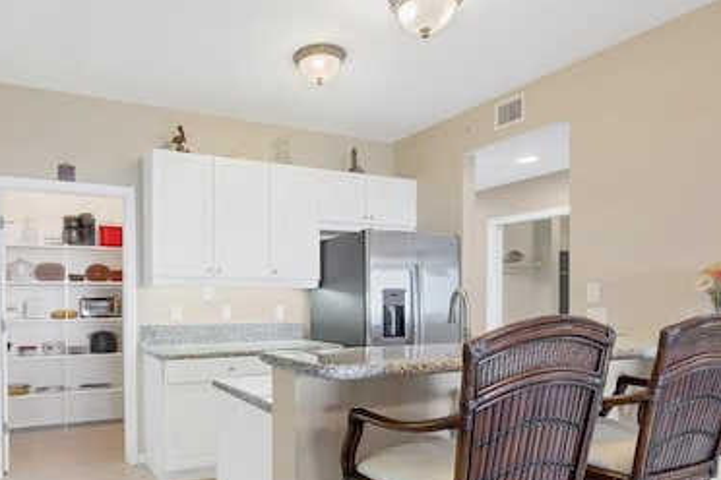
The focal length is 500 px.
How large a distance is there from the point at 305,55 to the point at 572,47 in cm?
168

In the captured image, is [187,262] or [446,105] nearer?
[187,262]

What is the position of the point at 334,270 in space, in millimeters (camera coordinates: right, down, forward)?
(-260, 267, 4276)

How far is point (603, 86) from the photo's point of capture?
3.68 meters

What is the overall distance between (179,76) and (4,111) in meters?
1.32

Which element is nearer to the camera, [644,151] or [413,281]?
[644,151]

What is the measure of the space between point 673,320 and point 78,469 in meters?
4.01

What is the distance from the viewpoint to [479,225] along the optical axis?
6589 mm

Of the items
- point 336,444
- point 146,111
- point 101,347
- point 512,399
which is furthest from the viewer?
point 101,347

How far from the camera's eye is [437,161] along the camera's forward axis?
16.1ft

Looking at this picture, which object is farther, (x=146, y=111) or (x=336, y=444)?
(x=146, y=111)

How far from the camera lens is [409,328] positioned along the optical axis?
160 inches

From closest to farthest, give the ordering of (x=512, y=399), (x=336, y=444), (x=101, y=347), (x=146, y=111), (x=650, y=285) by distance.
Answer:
(x=512, y=399) → (x=336, y=444) → (x=650, y=285) → (x=146, y=111) → (x=101, y=347)

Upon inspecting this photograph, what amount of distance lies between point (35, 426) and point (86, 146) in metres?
2.87

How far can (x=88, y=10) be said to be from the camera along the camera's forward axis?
2.65 meters

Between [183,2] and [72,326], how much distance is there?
3.62m

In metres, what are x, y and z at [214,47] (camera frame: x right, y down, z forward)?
(-0.94, -1.20, 3.16)

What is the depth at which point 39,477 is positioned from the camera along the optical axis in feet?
10.1

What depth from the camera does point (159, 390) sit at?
3.30 metres

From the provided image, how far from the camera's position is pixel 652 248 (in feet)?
11.0

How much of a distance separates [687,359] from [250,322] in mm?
3252

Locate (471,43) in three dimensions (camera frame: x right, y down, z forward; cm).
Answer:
(63, -119, 342)

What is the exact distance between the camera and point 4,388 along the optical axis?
316 centimetres
